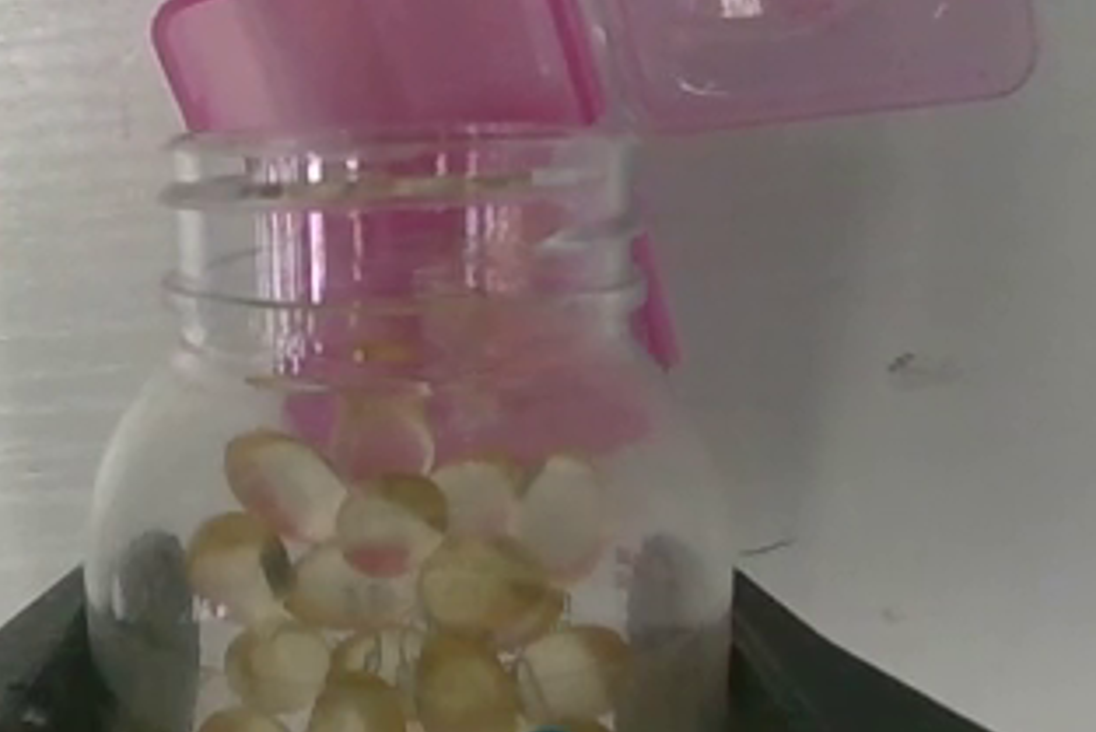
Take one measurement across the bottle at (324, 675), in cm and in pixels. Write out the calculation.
True size ≈ 4.7 cm
Edges: (103, 675), (723, 675)
Apparent size = 723 - 103 = 620 px
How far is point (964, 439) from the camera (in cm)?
17.1
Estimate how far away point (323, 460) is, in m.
0.090
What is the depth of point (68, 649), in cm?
10.5
